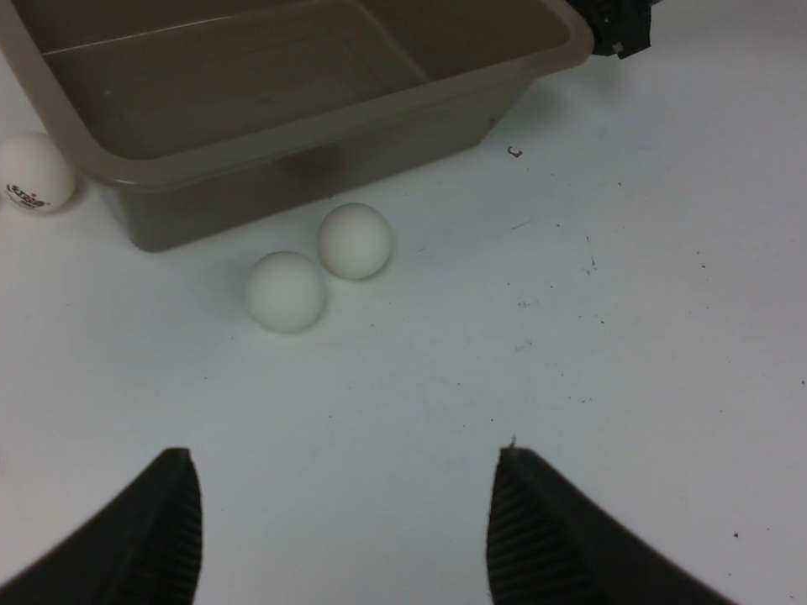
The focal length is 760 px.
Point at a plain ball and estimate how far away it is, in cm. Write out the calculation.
Position in the image: (285, 284)
Endpoints: (245, 292), (326, 292)
Apparent size = 326 - 245 = 81 px
Actual size ≈ 4.1 cm
Distance from the camera = focal length * actual size / apparent size = 760 * 4.1 / 81 = 38.5 cm
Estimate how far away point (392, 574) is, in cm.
33.1
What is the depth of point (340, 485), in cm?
35.0
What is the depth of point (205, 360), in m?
0.38
